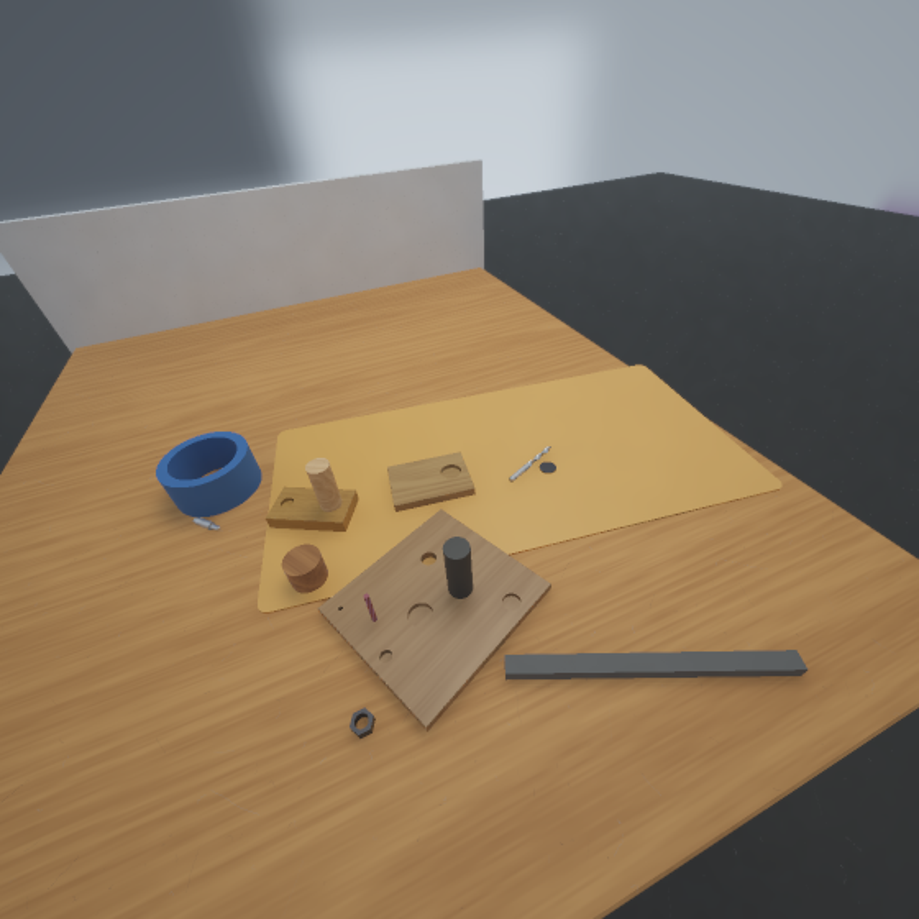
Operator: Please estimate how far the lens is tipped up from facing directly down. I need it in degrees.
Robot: 49
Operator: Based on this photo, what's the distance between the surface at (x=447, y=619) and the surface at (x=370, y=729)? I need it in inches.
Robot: 4
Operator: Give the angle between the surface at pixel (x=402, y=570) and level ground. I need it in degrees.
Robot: 0
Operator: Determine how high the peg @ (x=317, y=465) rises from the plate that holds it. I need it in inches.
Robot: 2
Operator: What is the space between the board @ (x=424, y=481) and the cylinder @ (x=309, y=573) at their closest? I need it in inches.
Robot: 4
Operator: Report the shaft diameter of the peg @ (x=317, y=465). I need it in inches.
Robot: 1
